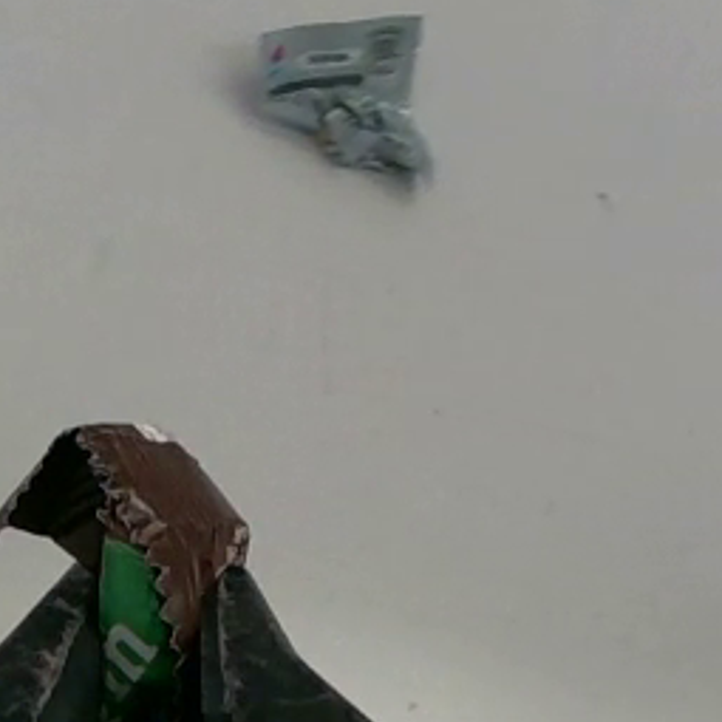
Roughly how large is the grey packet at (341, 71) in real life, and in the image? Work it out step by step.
True size ≈ 6.8 cm
Endpoints: (338, 23), (347, 162)
Size in pixels = √((347 - 338)² + (162 - 23)²) = 139 px
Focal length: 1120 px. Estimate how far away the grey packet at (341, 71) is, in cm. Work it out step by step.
Depth = focal length · true size / size in pixels = 1120 · 6.8 / 139 = 54.8 cm
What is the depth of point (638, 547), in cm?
52.3
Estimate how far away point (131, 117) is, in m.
0.536
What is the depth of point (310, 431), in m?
0.505
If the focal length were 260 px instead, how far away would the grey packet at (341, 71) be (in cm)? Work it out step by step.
Depth = focal length · true size / size in pixels = 260 · 6.8 / 139 = 12.7 cm
